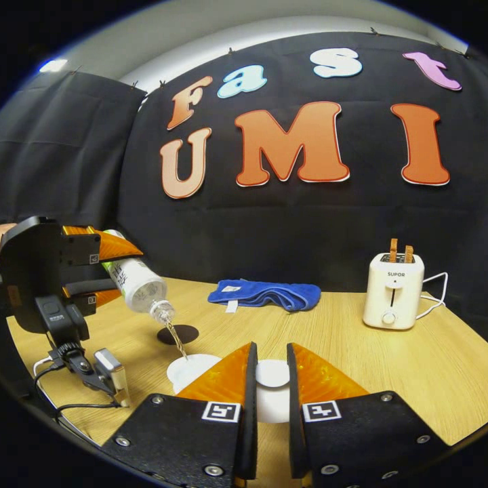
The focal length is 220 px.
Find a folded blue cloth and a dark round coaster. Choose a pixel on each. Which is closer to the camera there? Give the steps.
Folded blue cloth: at (265, 295), depth ≈ 60.0 cm
Dark round coaster: at (182, 332), depth ≈ 42.1 cm
Depths: 42.1 < 60.0
Closer: dark round coaster
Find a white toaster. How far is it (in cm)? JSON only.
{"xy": [394, 291], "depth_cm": 36.3}
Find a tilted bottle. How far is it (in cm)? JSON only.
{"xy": [135, 281], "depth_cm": 21.2}
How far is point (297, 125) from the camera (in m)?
0.571
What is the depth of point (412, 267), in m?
0.348
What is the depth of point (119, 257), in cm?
23.5
